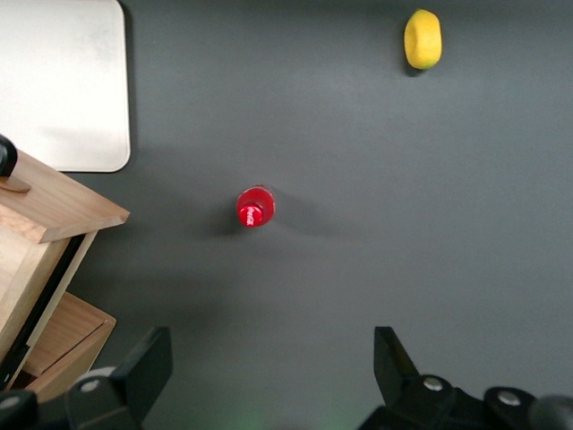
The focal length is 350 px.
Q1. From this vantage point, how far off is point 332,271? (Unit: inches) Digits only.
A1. 23.9

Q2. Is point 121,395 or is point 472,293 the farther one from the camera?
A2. point 472,293

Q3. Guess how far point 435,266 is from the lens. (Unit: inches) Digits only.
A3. 24.1

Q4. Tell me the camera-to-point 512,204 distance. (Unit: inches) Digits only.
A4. 23.6

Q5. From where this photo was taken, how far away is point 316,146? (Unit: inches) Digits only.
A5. 22.6

